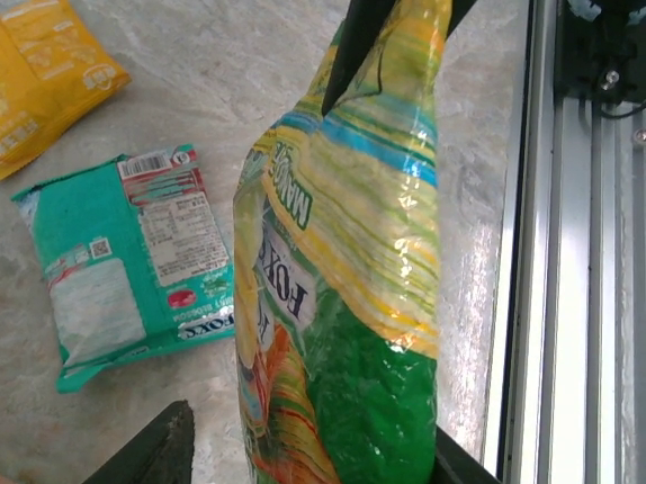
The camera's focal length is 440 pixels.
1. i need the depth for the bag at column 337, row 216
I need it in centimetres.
7.2 cm
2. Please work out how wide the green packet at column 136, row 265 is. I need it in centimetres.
11.8 cm
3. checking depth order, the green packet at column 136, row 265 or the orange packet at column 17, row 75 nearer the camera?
the green packet
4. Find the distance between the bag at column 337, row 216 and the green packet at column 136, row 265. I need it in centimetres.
24.1 cm
